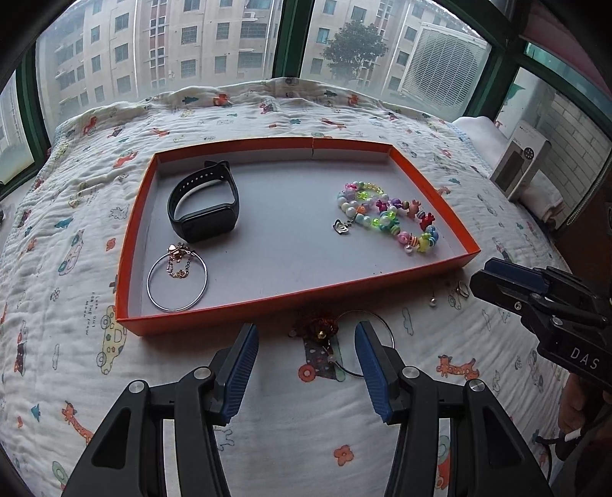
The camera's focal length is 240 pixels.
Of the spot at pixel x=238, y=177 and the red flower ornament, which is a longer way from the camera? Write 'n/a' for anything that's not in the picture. Probably the spot at pixel x=238, y=177.
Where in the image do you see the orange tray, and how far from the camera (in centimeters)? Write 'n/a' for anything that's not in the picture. x=432, y=193, 23.5 cm
